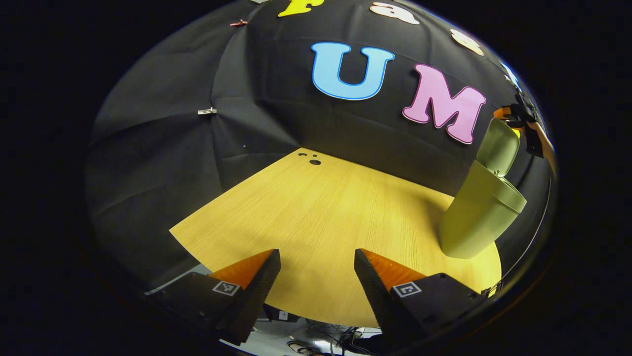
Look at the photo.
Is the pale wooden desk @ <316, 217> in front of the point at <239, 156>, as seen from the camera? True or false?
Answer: True.
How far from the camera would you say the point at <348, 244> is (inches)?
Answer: I'd say 13.7 inches.
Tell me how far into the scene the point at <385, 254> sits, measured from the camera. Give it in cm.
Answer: The camera is 32.5 centimetres from the point at <385, 254>.
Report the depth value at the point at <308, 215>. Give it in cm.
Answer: I'd say 41.6 centimetres.
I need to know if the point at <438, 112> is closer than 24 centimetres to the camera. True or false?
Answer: False.
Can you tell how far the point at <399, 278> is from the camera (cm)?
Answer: About 8.6 centimetres from the camera.
